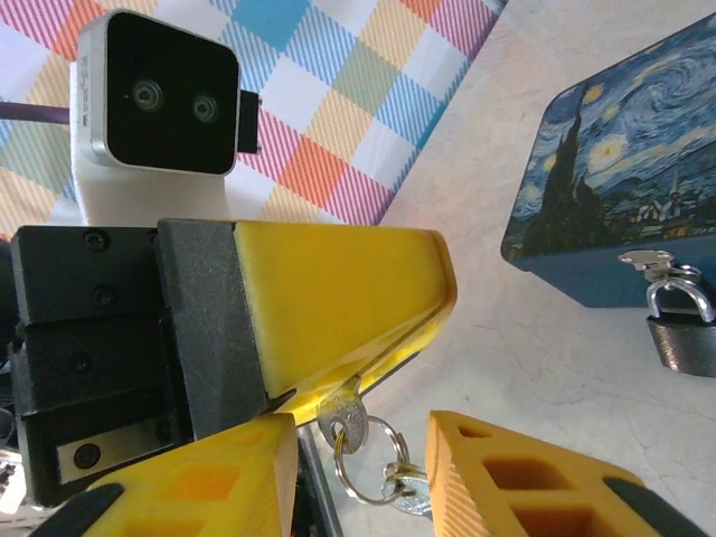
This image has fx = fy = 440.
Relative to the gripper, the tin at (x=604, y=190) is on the right.
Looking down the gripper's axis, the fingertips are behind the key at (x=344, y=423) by 0.01 m.
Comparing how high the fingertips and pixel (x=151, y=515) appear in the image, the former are higher.
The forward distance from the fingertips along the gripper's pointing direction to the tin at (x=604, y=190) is 0.15 m.
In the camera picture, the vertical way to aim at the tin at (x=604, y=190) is up.
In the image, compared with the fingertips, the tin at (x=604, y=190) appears higher.
